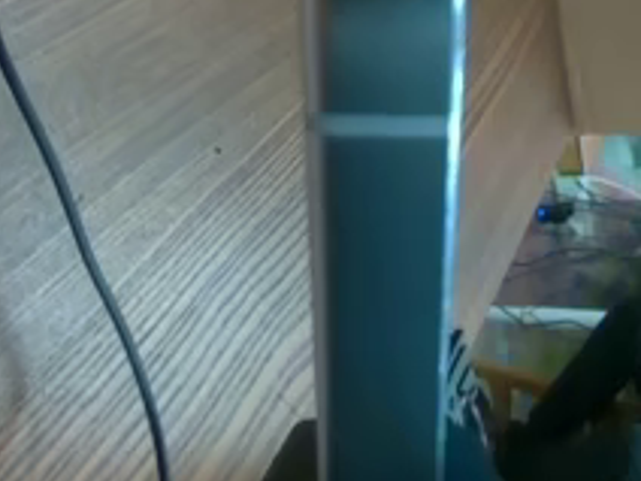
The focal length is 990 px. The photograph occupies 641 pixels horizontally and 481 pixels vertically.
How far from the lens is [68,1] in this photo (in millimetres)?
358

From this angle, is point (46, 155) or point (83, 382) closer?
point (46, 155)

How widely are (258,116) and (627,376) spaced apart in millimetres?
1608

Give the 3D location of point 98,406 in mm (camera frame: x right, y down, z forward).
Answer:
(-84, 62, 389)

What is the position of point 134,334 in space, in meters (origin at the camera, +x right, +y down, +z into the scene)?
(-0.074, 0.036, 0.406)

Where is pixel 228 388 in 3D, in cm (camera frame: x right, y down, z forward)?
(-4.2, 6.7, 46.7)

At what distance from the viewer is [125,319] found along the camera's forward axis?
15.72 inches

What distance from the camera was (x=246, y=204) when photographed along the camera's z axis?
0.468m

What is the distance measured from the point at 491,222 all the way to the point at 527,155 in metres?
0.101

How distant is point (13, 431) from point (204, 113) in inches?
6.09

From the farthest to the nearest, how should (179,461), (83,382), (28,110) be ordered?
(179,461), (83,382), (28,110)

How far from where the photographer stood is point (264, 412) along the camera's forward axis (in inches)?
19.49

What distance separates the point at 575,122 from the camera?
976 mm

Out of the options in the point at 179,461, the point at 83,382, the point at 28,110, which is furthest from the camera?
the point at 179,461

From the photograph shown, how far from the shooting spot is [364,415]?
2.64 inches

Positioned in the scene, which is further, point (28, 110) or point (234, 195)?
point (234, 195)

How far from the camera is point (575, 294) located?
2.401 metres

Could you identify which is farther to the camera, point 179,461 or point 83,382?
point 179,461

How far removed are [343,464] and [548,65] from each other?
0.858 m

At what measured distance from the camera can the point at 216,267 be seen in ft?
1.475

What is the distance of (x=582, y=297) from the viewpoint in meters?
2.379

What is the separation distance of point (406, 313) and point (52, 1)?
317mm
